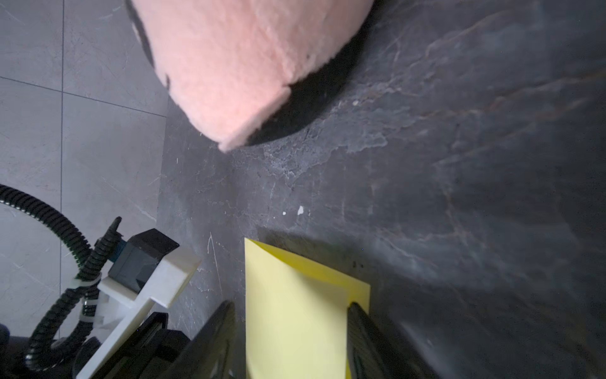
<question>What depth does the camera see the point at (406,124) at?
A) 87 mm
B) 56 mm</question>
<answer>A)</answer>
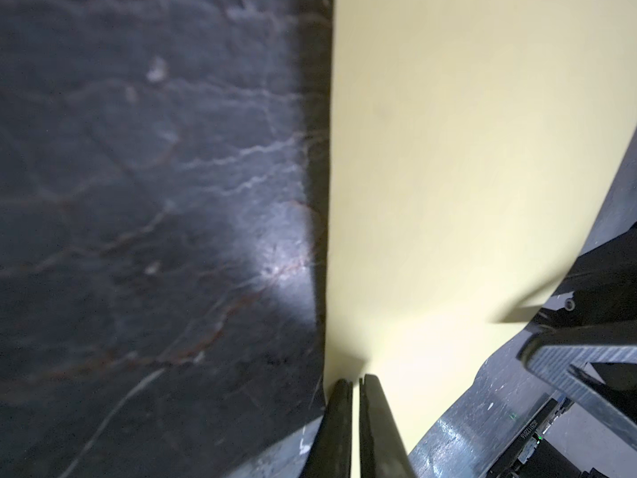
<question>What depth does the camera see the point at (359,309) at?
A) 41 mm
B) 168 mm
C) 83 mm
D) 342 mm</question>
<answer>C)</answer>
